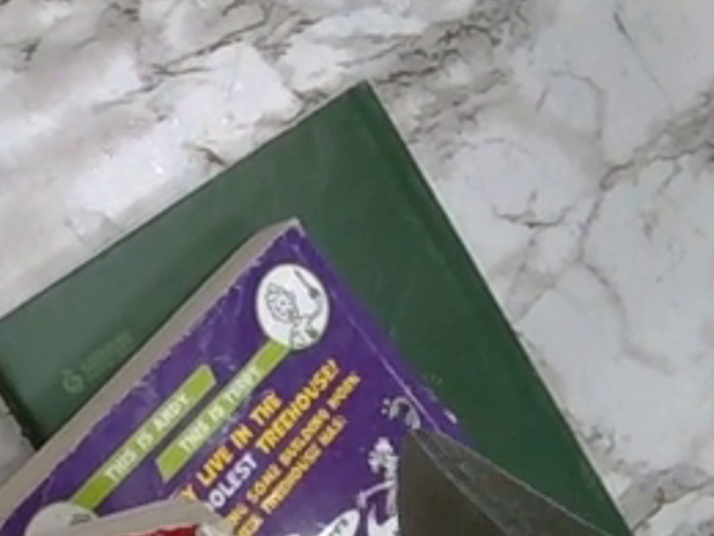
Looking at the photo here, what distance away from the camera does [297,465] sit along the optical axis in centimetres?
31.9

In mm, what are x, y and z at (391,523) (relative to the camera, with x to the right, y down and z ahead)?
(8, 70, 333)

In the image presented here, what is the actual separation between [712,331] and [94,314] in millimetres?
248

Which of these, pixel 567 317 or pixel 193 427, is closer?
pixel 193 427

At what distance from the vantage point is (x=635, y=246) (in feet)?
1.483

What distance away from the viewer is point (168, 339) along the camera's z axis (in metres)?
0.309

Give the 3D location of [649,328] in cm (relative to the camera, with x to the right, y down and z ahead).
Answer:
(10.1, 2.2, 45.0)

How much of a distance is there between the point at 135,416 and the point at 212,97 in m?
0.114

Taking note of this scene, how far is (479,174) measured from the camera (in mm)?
417

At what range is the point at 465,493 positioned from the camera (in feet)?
0.408

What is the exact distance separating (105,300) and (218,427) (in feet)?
0.155

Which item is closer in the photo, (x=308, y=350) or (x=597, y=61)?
(x=308, y=350)

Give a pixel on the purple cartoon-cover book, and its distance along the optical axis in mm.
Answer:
(297, 460), 319 mm

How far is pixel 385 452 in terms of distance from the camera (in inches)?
13.21

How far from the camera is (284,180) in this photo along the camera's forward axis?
35.7 cm

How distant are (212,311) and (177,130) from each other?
0.070 metres

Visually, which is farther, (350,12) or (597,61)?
(597,61)

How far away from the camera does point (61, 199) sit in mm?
332
